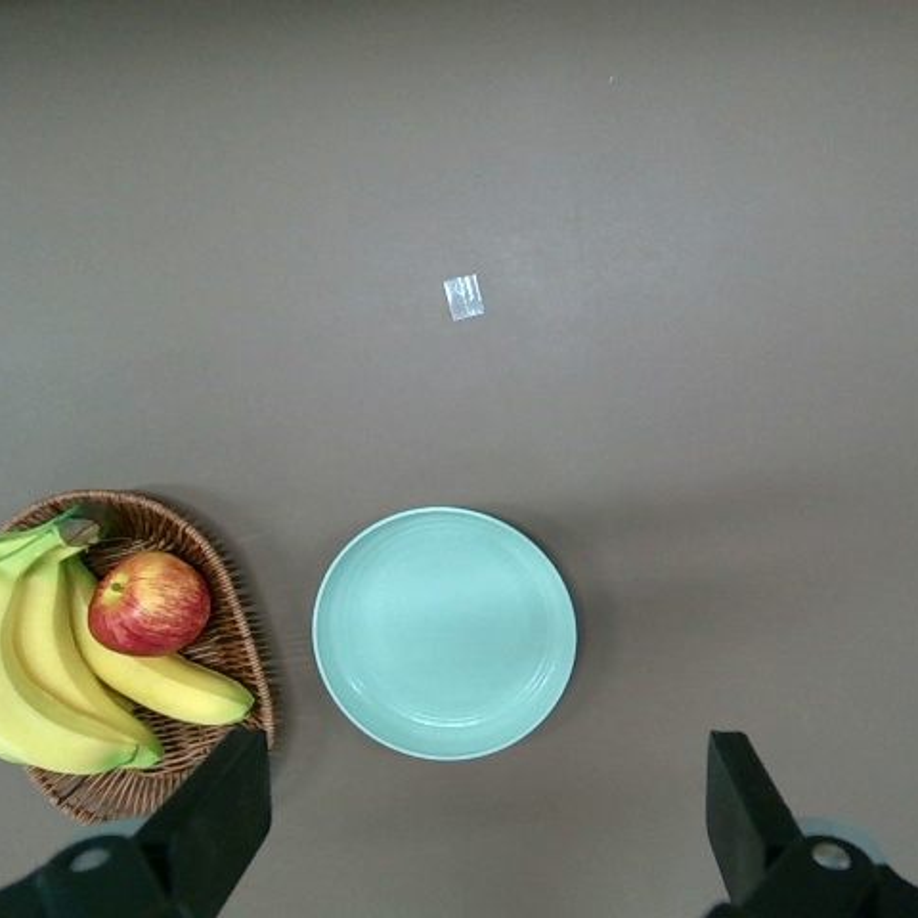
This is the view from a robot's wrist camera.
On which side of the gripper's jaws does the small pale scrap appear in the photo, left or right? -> left
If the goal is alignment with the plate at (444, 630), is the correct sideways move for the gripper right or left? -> left
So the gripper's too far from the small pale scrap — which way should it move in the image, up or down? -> up
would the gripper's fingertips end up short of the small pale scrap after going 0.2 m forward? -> yes
